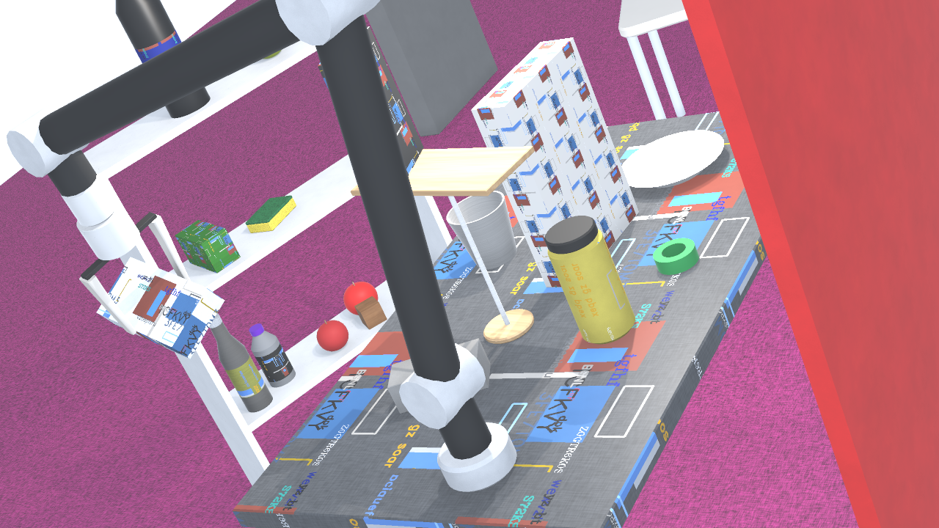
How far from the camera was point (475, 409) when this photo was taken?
153.8 cm

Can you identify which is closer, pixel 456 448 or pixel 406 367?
pixel 456 448

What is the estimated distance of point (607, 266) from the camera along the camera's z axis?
1665mm

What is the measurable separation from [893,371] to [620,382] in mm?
411

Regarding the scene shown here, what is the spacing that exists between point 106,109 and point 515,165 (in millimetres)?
464

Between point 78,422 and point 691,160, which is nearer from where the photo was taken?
point 691,160

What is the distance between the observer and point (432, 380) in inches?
58.90

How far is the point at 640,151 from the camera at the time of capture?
2.082 m

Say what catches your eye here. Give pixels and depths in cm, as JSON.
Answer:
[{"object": "jar", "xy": [589, 279], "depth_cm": 165.8}]

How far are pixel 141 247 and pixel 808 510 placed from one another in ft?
4.496

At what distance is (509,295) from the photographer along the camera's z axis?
74.92 inches

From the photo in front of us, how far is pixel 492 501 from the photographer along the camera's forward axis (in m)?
1.525

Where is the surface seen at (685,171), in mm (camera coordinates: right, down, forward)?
(306, -132, 2006)

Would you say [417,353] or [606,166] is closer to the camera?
[417,353]

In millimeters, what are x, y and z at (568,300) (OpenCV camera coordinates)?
(118, 43, 1695)

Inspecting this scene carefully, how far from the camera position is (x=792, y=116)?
111.7 cm

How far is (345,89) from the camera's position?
1290 mm

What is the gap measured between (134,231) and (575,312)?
1.827 feet
